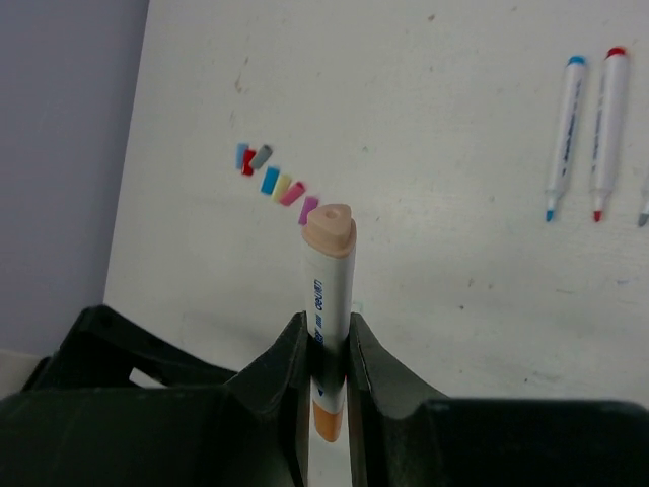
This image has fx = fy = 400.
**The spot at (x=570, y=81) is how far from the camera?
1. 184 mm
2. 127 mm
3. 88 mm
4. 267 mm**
4

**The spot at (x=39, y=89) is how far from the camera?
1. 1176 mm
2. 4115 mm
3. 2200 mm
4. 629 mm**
4

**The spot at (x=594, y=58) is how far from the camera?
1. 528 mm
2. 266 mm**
2

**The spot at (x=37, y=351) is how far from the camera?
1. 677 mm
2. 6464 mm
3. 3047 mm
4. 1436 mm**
1

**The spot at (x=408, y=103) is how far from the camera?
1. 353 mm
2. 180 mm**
1

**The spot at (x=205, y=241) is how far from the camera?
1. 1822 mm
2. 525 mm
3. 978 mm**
2

